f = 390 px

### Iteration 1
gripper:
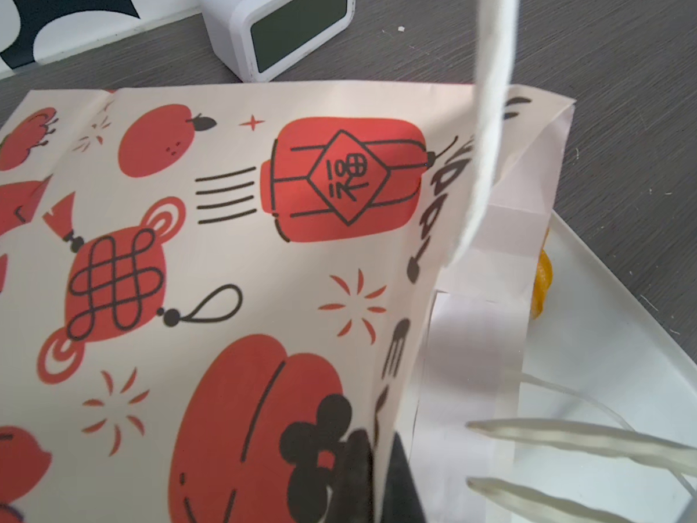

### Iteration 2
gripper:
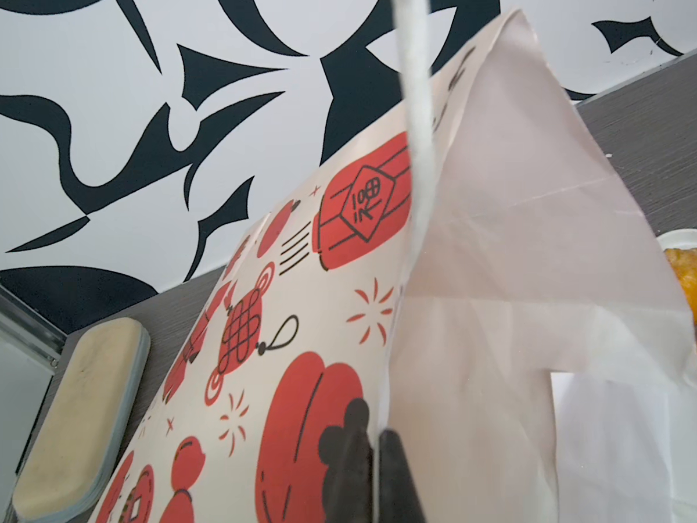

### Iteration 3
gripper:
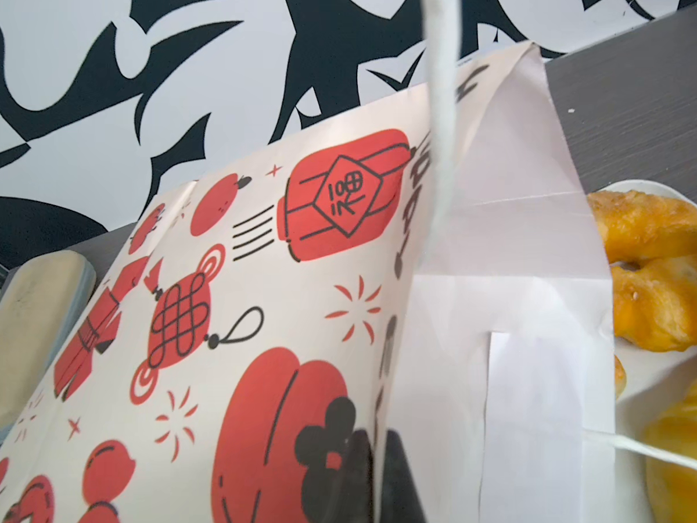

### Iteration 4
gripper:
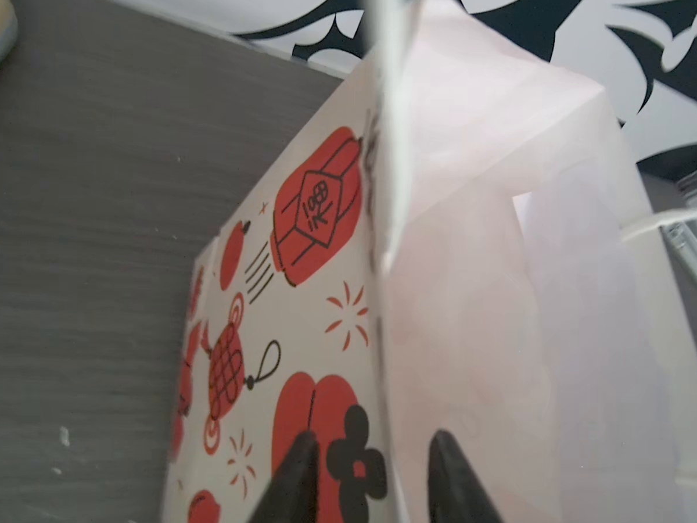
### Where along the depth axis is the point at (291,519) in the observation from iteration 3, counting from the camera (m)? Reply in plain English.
Maybe 0.113 meters.

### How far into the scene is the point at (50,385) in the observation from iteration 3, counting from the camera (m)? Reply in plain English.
Looks like 0.232 meters.

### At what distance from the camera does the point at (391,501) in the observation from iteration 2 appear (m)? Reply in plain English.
Depth: 0.073 meters.

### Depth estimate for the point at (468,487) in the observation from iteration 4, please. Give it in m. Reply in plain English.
I'd estimate 0.076 meters.

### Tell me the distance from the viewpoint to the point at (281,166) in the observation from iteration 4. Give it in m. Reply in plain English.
Its depth is about 0.172 meters.

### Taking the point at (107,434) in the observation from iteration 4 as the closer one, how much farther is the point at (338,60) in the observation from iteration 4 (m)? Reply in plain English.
0.212 meters farther.

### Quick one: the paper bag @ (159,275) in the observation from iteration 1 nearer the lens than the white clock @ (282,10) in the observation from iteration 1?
Yes

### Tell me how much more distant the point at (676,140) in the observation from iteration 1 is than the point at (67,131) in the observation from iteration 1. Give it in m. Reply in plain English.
Around 0.148 meters deeper.

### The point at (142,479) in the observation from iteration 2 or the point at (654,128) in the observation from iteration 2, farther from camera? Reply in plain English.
The point at (654,128) in the observation from iteration 2, by depth.

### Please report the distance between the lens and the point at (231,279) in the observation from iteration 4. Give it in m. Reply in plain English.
Roughly 0.189 meters from the viewpoint.

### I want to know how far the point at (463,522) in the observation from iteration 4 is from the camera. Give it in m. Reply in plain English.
It's 0.069 meters away.

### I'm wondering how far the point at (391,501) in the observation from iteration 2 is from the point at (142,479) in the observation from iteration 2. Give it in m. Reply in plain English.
It comes to 0.158 meters.

